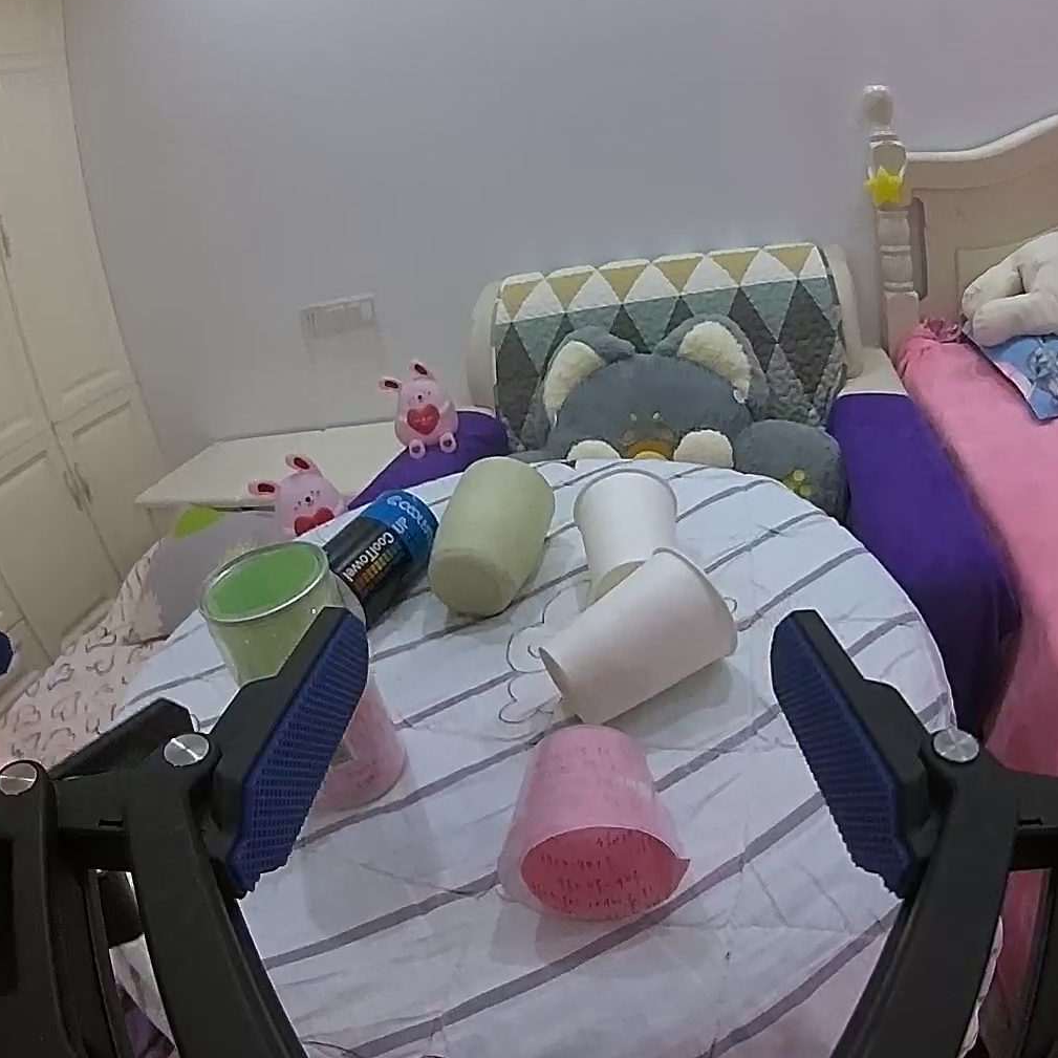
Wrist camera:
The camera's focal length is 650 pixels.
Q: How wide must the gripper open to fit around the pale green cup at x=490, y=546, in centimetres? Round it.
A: 7cm
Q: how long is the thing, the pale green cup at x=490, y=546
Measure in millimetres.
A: 122mm
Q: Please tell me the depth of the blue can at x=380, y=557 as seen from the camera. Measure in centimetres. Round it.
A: 44cm
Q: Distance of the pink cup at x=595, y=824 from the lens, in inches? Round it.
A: 8in
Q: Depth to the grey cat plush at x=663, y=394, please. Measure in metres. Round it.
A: 1.03m
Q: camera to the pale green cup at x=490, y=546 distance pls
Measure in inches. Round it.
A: 16in
